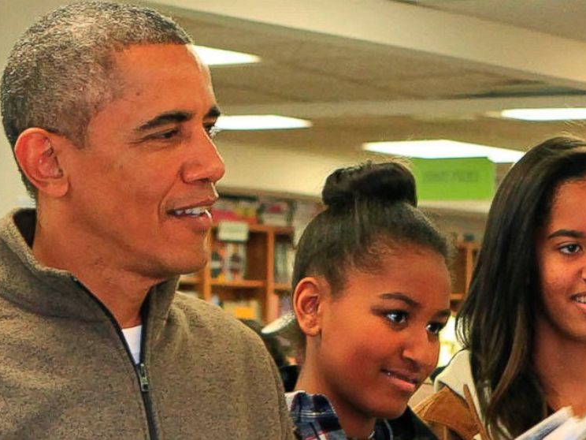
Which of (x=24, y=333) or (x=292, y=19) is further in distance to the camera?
(x=292, y=19)

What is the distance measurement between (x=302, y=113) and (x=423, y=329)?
22.8 feet

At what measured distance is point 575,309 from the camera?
7.29ft

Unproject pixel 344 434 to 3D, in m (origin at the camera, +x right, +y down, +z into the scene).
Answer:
(0.08, 0.33, 2.07)

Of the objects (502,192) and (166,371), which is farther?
(502,192)

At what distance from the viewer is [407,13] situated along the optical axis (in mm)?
6155

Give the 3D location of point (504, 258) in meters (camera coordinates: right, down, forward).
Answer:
(0.37, 0.07, 2.30)

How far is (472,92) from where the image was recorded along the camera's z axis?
8.19 m

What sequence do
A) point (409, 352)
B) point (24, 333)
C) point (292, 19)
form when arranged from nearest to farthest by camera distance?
1. point (24, 333)
2. point (409, 352)
3. point (292, 19)

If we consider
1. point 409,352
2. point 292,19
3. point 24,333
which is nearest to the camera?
point 24,333

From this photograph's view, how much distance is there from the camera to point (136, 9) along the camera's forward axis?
1.57 m

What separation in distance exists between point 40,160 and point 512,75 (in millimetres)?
5593

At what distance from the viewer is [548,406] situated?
2.28m

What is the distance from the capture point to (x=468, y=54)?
639 cm

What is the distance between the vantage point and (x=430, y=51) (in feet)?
20.5

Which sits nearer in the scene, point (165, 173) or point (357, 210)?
point (165, 173)

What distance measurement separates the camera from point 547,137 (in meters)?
2.45

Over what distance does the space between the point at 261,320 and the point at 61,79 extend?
1088 cm

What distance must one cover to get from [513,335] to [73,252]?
40.0 inches

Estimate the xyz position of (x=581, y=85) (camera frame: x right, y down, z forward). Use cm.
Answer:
(155, -72, 713)

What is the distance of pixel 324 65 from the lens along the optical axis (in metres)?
7.28

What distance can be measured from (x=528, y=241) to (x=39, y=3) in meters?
3.22

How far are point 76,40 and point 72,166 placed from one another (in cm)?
15
